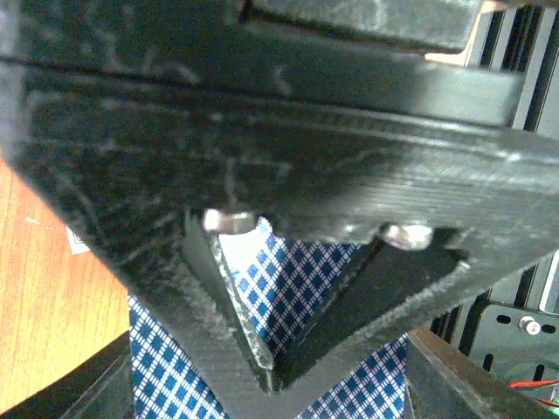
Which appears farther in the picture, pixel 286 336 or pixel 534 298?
pixel 534 298

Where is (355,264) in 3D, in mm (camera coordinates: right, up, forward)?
(14, -10, 62)

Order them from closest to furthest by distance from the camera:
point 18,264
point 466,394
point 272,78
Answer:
1. point 272,78
2. point 466,394
3. point 18,264

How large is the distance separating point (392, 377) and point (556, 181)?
0.193 ft

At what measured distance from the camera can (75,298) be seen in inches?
9.49

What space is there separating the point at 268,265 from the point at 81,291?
0.222 metres

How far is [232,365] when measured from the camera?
0.205 ft

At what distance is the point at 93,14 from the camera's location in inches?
1.06

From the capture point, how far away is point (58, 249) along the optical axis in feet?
0.781

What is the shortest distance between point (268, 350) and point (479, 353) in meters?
0.243

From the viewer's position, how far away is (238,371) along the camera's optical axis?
0.064 metres

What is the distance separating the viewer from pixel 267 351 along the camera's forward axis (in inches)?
2.88

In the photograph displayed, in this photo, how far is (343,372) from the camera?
66 mm

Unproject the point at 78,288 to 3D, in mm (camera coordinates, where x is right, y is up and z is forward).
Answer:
(-141, -55, 241)

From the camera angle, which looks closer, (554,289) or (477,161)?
(477,161)

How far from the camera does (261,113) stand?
1.20 inches
